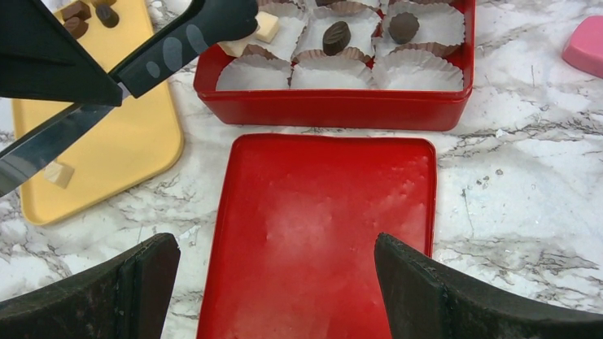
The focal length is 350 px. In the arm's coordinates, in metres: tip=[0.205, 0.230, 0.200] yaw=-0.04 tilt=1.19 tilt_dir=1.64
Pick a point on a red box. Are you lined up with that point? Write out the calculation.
Red box: at (398, 110)
Where the gripper would land if lowered vertically: (337, 277)
Offset right in the picture ≈ 0.066 m
Offset up in the picture ≈ 0.137 m
Picture right, in the arm's axes = (cos(yaw), sin(yaw)) = (cos(-0.04), sin(-0.04)) = (0.999, -0.040)
Picture up, in the arm's axes = (-sin(yaw), cos(yaw)) = (0.040, 0.999)
Move = offset right · picture right + offset up · picture up = 0.066 · (0.999, -0.040) + 0.137 · (0.040, 0.999) = (0.071, 0.134) m
New position = tip + move = (0.205, 0.230) + (0.071, 0.134) = (0.276, 0.364) m
Distance to move = √(0.071² + 0.134²) = 0.152 m
Lined up (within 0.02 m)? 0.152 ≥ 0.02, so no
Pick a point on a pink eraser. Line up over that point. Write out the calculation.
Pink eraser: at (597, 48)
Where the gripper would land if lowered vertically: (337, 277)
Offset right in the picture ≈ 0.232 m
Offset up in the picture ≈ 0.181 m
Picture right, in the arm's axes = (cos(yaw), sin(yaw)) = (cos(-0.04), sin(-0.04)) = (0.999, -0.040)
Picture up, in the arm's axes = (-sin(yaw), cos(yaw)) = (0.040, 0.999)
Move = offset right · picture right + offset up · picture up = 0.232 · (0.999, -0.040) + 0.181 · (0.040, 0.999) = (0.239, 0.172) m
New position = tip + move = (0.205, 0.230) + (0.239, 0.172) = (0.444, 0.402) m
Distance to move = √(0.239² + 0.172²) = 0.294 m
Lined up to begin with (within 0.02 m)? 0.294 ≥ 0.02, so no
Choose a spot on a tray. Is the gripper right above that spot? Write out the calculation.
Tray: at (319, 191)
Where the gripper would land if lowered vertically: (337, 277)
Offset right in the picture ≈ -0.013 m
Offset up in the picture ≈ 0.082 m
Picture right, in the arm's axes = (cos(yaw), sin(yaw)) = (cos(-0.04), sin(-0.04)) = (0.999, -0.040)
Picture up, in the arm's axes = (-sin(yaw), cos(yaw)) = (0.040, 0.999)
Move = offset right · picture right + offset up · picture up = -0.013 · (0.999, -0.040) + 0.082 · (0.040, 0.999) = (-0.010, 0.082) m
New position = tip + move = (0.205, 0.230) + (-0.010, 0.082) = (0.195, 0.312) m
Distance to move = √((-0.010)² + 0.082²) = 0.083 m
Lined up (within 0.02 m)? 0.083 ≥ 0.02, so no
